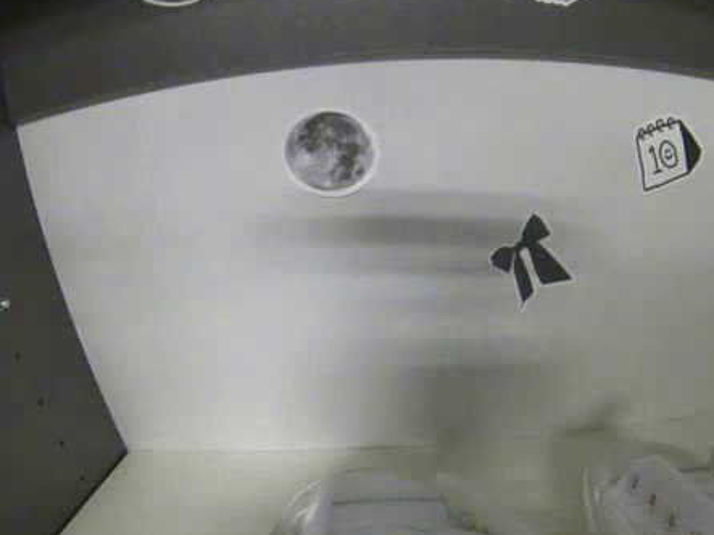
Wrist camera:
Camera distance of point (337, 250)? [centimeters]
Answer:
24.0
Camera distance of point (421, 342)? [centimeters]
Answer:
26.1
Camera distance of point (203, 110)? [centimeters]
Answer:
21.2
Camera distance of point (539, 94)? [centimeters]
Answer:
21.1
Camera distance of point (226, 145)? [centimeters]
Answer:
21.9
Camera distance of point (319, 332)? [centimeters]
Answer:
25.8
